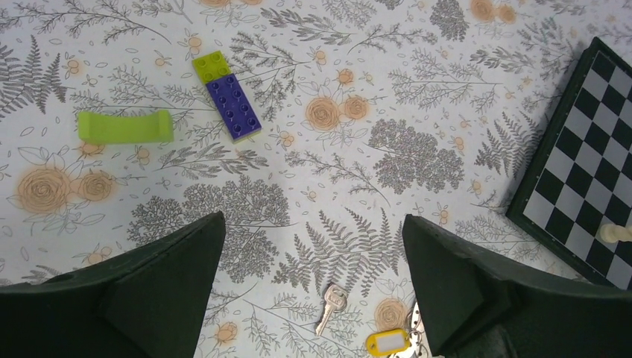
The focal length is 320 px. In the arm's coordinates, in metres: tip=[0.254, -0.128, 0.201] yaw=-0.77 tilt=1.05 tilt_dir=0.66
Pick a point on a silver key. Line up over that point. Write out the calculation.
Silver key: pixel (336, 294)
Going straight down, the gripper lands at: (268, 229)
Offset right in the image ≈ 0.072 m
Offset up in the image ≈ -0.069 m
Image right, in the arm's axes = (cos(yaw), sin(yaw)) = (cos(-0.77), sin(-0.77)) = (0.718, -0.696)
Image up, in the arm's axes = (-sin(yaw), cos(yaw)) = (0.696, 0.718)
Move = offset right · image right + offset up · image up = 0.072 · (0.718, -0.696) + (-0.069) · (0.696, 0.718) = (0.004, -0.100) m
Goal = tip + move = (0.254, -0.128) + (0.004, -0.100) = (0.258, -0.228) m
Length of the move = √(0.004² + (-0.100)²) = 0.100 m
Lined up before moving (within 0.02 m)? 0.100 ≥ 0.02, so no
